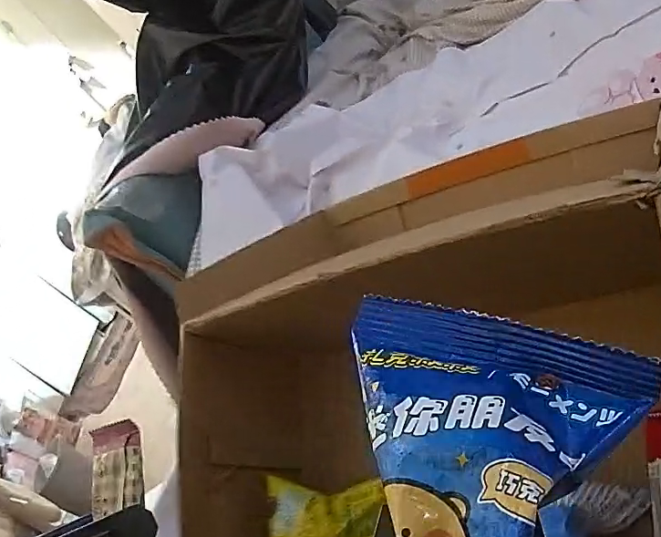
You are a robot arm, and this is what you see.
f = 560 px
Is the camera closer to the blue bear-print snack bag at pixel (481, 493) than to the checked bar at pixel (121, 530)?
Yes

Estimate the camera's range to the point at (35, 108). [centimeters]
286.0 centimeters

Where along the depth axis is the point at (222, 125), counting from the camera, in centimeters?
70.2 centimeters

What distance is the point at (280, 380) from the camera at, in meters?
0.390 meters

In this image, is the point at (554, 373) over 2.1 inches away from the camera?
Yes

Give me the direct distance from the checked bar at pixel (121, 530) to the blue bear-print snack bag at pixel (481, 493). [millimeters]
178 millimeters

